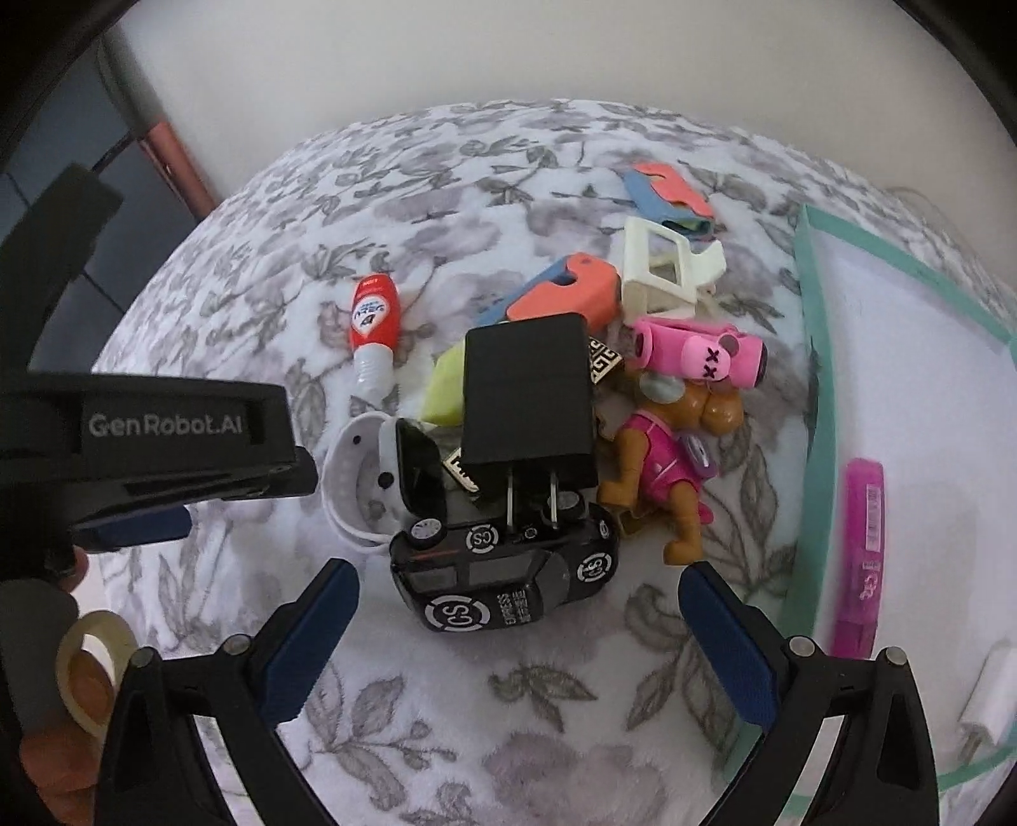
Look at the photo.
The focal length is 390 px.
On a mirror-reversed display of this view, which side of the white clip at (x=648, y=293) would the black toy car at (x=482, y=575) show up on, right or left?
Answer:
right
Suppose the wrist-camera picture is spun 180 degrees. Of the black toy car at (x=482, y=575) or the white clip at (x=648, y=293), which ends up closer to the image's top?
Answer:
the black toy car
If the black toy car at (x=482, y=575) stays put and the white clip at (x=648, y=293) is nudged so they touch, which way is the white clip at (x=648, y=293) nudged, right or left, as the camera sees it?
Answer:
left
